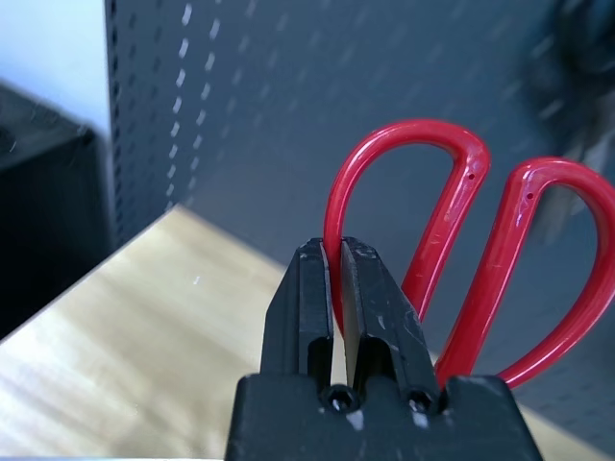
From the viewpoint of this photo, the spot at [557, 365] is 30.5cm away.
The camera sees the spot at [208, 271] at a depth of 34.9cm.
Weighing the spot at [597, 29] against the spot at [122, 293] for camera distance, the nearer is the spot at [597, 29].
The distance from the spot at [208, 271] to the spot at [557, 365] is 30.6cm.
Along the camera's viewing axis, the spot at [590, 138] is 20.8cm out.
